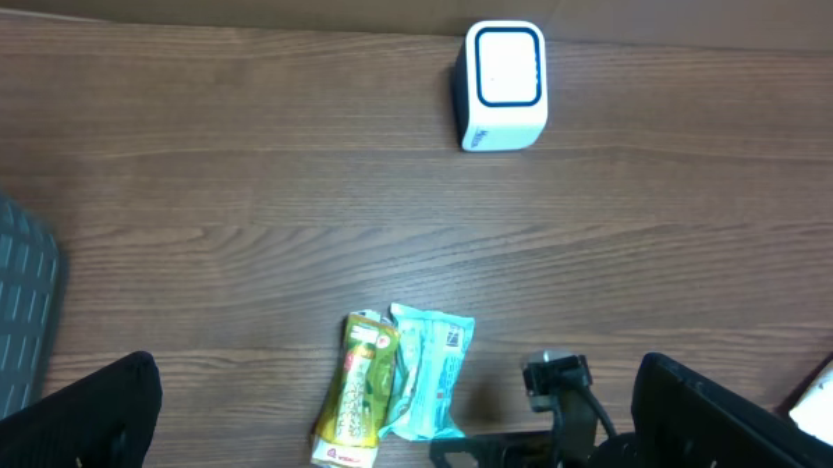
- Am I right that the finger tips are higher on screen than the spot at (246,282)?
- no
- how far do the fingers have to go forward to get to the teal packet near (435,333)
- 28.0 cm
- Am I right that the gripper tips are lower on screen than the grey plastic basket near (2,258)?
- yes
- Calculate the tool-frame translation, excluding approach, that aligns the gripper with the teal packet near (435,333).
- right 4.4 cm, down 22.6 cm
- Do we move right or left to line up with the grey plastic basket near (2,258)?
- left
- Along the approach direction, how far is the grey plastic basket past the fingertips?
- 21.0 cm
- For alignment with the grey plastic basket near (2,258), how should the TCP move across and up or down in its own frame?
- left 28.4 cm, down 9.8 cm
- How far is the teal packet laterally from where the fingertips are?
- right 4.4 cm
